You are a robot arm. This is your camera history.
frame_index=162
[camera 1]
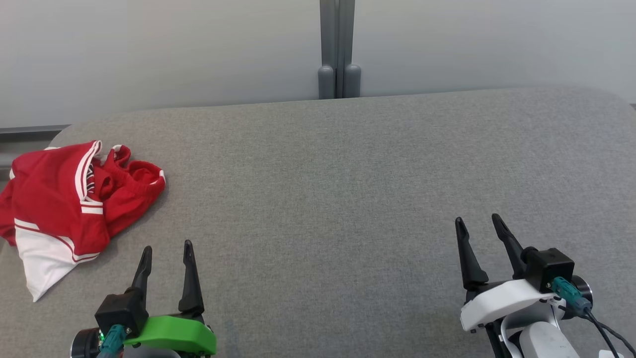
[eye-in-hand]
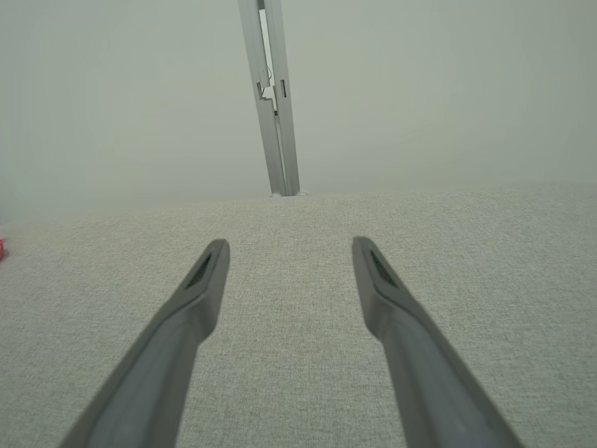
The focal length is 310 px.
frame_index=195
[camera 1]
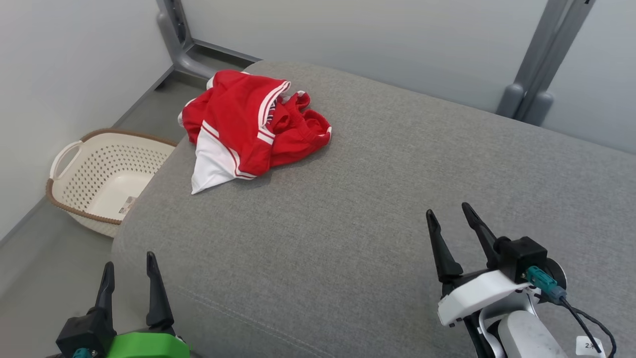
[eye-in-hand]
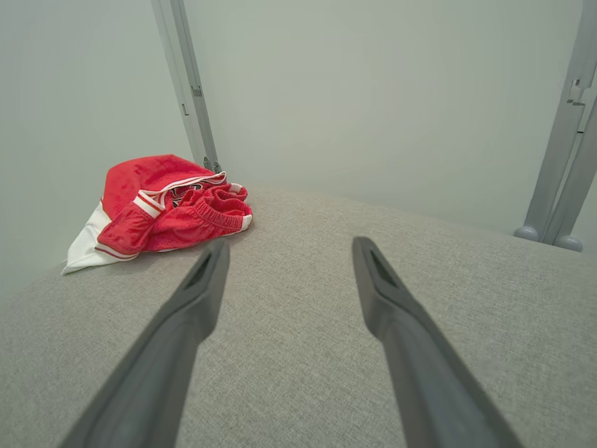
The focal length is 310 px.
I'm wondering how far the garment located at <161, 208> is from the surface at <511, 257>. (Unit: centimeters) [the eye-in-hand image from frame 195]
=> 39.3 cm
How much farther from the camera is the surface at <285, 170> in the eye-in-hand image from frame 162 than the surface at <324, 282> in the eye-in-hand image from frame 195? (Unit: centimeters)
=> 45.4 cm
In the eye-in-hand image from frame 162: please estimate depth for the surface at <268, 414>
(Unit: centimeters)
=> 19.1 cm
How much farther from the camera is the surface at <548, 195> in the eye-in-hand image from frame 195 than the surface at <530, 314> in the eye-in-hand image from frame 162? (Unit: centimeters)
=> 33.0 cm
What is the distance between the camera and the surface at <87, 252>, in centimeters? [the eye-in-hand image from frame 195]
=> 38.1 cm
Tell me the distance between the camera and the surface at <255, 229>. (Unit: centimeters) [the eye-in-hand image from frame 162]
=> 37.6 cm
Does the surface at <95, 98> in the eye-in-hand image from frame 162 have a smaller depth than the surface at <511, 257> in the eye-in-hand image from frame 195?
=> no
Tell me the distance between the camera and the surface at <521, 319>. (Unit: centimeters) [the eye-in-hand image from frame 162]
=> 23.4 cm
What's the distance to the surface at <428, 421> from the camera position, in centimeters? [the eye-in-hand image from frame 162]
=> 6.0 cm
